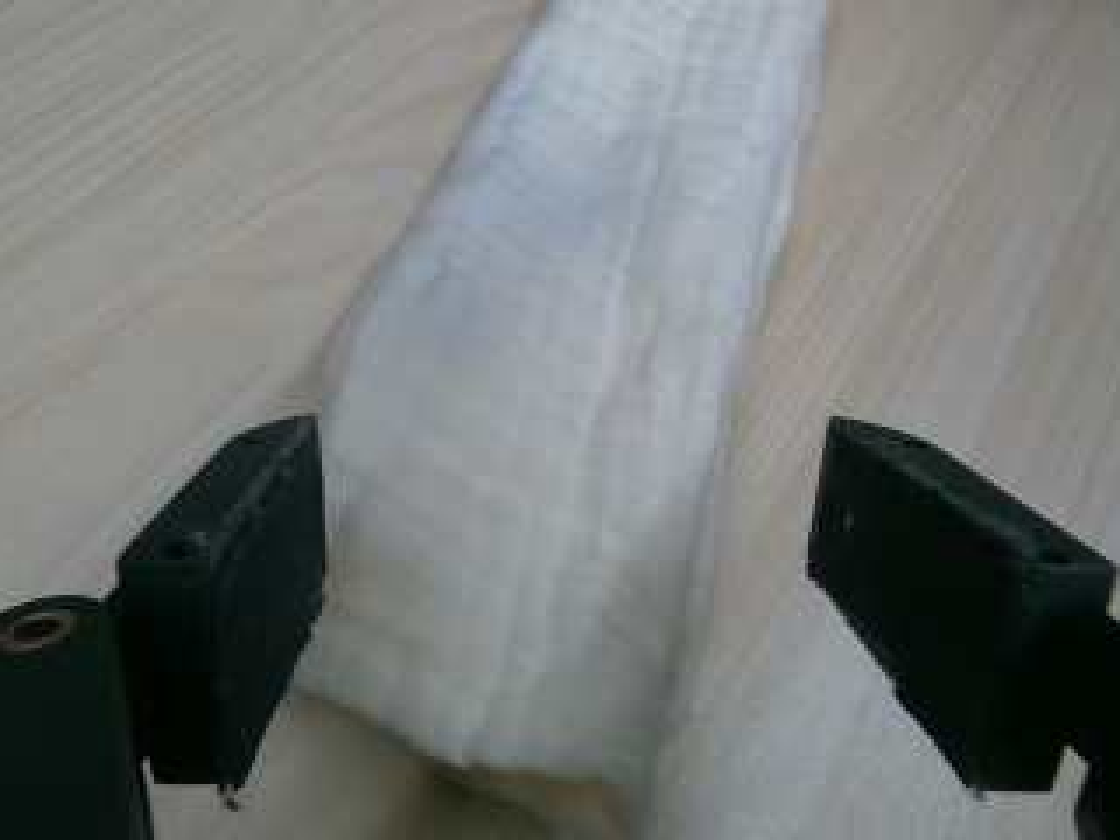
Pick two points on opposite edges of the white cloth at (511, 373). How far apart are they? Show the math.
Physical span ≈ 8.0 cm
Edge pixels: (342, 337), (725, 420)
Apparent span = √((725 − 342)² + (420 − 337)²) = 392 px
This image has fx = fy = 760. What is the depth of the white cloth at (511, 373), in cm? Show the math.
Depth = focal length × physical span ÷ apparent span = 760 × 8.0 ÷ 392 = 15.5 cm
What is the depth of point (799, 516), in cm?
14.7
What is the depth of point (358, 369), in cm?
15.2
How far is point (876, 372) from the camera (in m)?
0.163
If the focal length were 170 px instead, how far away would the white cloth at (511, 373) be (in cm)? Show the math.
Depth = focal length × physical span ÷ apparent span = 170 × 8.0 ÷ 392 = 3.5 cm
